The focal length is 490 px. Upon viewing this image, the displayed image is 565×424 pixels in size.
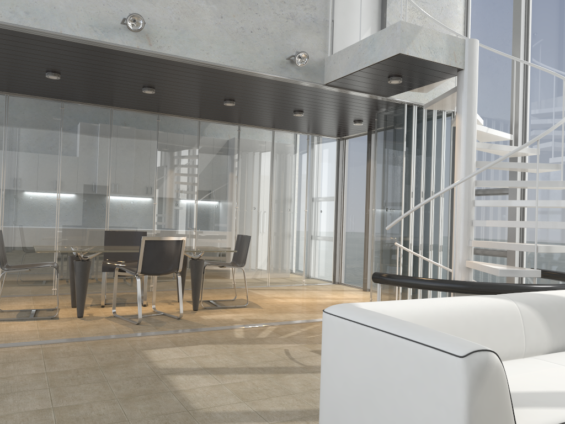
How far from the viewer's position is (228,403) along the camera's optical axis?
9.84 ft

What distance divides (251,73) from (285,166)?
11.2ft

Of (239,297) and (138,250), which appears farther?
(239,297)

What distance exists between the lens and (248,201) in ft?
26.7

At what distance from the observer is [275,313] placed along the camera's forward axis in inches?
235

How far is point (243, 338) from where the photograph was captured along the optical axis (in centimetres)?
467

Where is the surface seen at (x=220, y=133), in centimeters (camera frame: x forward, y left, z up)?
(791, 100, 127)

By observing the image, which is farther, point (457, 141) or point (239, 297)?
point (239, 297)

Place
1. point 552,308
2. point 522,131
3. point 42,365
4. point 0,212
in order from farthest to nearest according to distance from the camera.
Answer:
point 0,212
point 522,131
point 42,365
point 552,308

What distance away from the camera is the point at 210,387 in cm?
328

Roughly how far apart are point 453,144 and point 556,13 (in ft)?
6.24

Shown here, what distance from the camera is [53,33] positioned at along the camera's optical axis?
424cm

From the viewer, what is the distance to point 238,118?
7.63 metres

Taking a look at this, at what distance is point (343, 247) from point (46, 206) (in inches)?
196

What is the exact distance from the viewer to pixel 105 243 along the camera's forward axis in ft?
21.4

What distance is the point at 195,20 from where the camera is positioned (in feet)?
15.9

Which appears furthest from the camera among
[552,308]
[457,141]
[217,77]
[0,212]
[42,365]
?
[0,212]

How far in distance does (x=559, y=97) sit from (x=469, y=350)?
483cm

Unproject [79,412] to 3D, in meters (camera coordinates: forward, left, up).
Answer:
(2.78, 1.16, -1.14)

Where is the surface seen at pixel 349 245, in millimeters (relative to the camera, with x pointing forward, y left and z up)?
(8827, -1209, -602)

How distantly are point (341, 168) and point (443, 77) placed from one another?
3.97 meters

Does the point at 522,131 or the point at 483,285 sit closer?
the point at 483,285

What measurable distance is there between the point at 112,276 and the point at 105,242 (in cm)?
82
